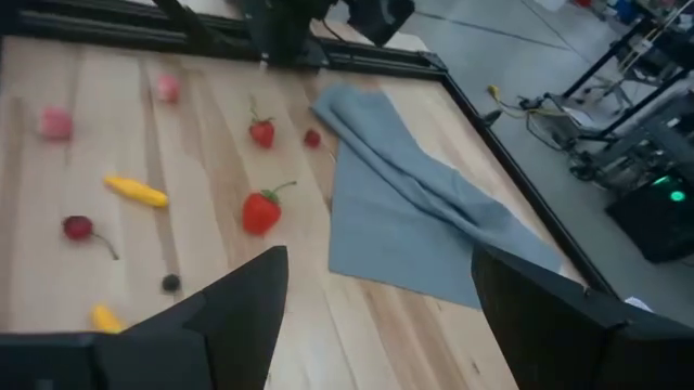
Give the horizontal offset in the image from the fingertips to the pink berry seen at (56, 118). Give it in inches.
left by 12.1
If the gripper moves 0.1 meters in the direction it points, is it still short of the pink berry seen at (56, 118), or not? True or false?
true
